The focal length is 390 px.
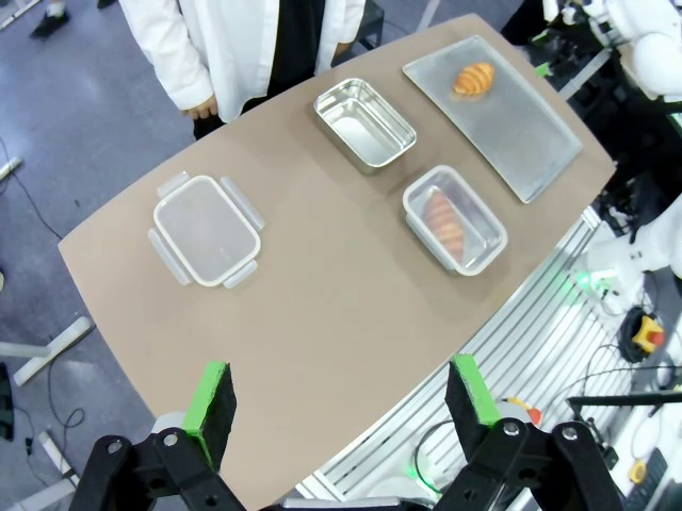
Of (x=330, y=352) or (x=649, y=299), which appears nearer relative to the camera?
(x=330, y=352)

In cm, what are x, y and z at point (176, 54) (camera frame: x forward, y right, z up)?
(55.4, -26.5, 35.5)

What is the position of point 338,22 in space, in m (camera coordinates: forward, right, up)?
(0.653, 0.012, 0.470)

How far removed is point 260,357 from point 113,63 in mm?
1913

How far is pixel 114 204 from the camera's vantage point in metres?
0.595

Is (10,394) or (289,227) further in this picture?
(10,394)

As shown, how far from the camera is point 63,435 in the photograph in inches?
45.46

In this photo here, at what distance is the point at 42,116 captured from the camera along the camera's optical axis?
57.25 inches

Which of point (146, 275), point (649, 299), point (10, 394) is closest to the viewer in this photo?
point (146, 275)

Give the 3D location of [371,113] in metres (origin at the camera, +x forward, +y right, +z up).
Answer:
(0.703, 0.075, 0.289)

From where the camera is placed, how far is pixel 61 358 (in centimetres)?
124.8

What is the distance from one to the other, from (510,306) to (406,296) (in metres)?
0.264

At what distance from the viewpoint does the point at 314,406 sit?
0.580m

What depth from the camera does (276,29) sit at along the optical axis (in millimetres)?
569

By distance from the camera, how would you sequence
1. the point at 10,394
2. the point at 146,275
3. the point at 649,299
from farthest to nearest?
1. the point at 10,394
2. the point at 649,299
3. the point at 146,275

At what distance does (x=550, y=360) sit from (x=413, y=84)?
681 mm

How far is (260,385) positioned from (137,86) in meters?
1.723

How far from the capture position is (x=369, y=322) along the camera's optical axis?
64.6 cm

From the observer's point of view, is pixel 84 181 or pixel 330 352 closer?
pixel 330 352

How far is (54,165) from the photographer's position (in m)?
1.406

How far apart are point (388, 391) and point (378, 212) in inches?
12.31

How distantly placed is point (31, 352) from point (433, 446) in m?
1.347

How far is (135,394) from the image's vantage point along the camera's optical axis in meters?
1.284
